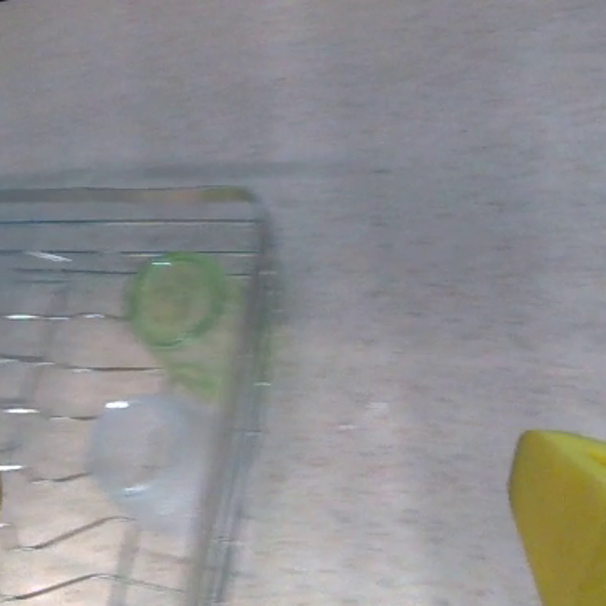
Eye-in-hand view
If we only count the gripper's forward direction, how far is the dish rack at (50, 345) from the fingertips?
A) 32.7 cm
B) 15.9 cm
A)
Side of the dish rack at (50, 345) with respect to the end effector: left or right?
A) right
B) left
B)
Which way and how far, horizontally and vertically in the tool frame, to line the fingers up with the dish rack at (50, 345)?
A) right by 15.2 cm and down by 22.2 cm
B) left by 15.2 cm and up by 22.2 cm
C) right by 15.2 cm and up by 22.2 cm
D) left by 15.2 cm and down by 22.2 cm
D)
